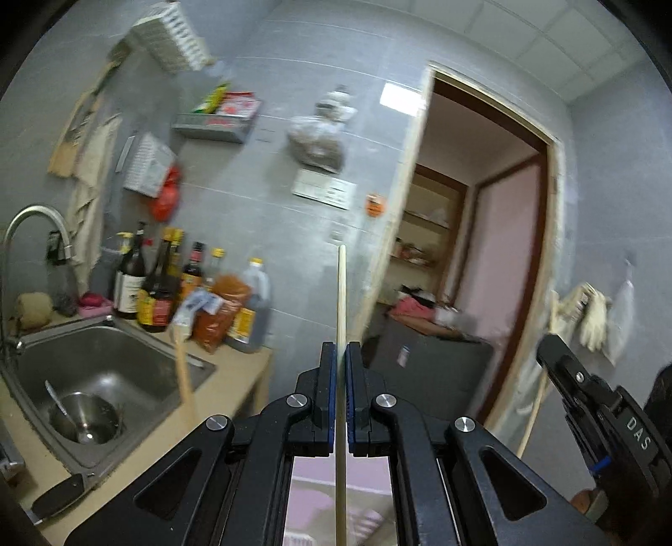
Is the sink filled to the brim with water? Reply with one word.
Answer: No
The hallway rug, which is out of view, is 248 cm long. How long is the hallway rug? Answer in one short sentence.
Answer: The hallway rug is 248 cm long.
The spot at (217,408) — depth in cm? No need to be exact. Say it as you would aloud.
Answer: thirty-six centimetres
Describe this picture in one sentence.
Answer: A black gripper holds a thin, upright stick in a grey-tiled kitchen with a metal sink, a counter of bottles and an open doorway.
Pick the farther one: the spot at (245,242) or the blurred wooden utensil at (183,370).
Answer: the spot at (245,242)
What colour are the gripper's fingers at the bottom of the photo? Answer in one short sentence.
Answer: The gripper's fingers are mostly black.
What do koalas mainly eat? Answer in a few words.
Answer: Eucalyptus leaves
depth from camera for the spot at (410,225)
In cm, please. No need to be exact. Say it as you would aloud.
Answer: two hundred six centimetres
